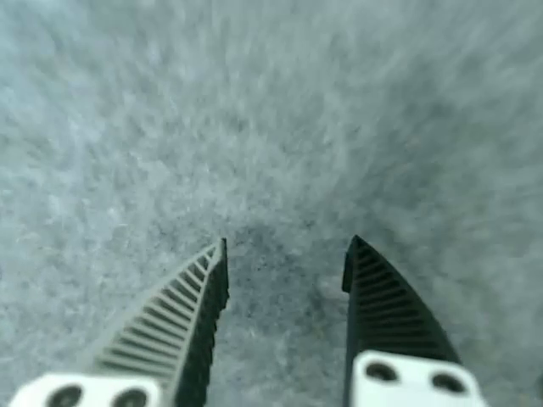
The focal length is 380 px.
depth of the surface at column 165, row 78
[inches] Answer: 4.9in or so.
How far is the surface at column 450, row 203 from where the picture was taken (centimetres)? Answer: 13.7cm from the camera.
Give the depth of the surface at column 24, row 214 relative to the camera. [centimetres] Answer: Roughly 12.5cm.
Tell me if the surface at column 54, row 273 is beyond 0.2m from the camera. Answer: No.
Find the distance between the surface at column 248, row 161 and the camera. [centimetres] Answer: It's roughly 13.1cm from the lens.
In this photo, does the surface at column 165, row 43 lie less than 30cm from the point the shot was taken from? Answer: Yes.
